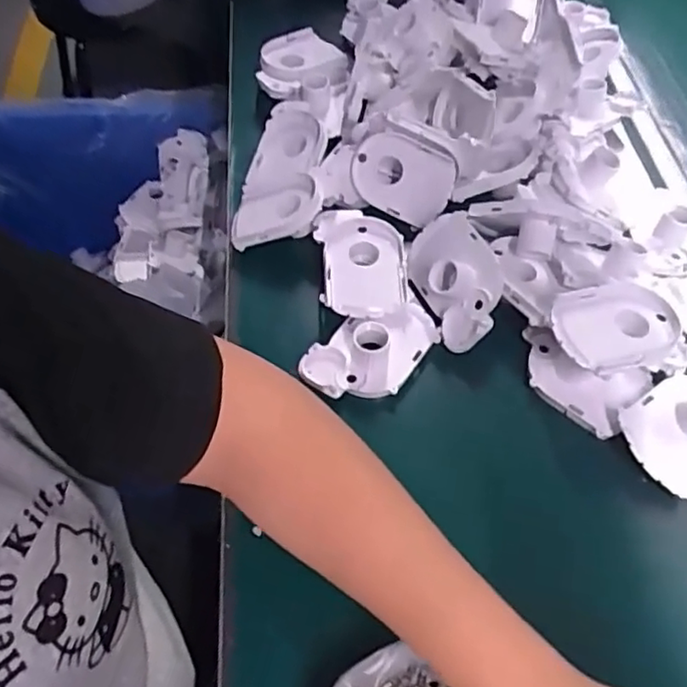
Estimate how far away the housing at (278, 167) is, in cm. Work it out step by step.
Opposite edges: (287, 101), (242, 251)
True size ≈ 13.8 cm
Size in pixels = sqrt((287 - 242)^2 + (251 - 101)^2) = 157 px
Focal length ≈ 640 px
Depth = focal length * true size / size in pixels = 640 * 13.8 / 157 = 56.3 cm
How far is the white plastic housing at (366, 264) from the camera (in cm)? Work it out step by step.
Opposite edges: (358, 210), (358, 317)
True size ≈ 8.6 cm
Size in pixels = 317 - 210 = 107 px
Depth = focal length * true size / size in pixels = 640 * 8.6 / 107 = 51.4 cm
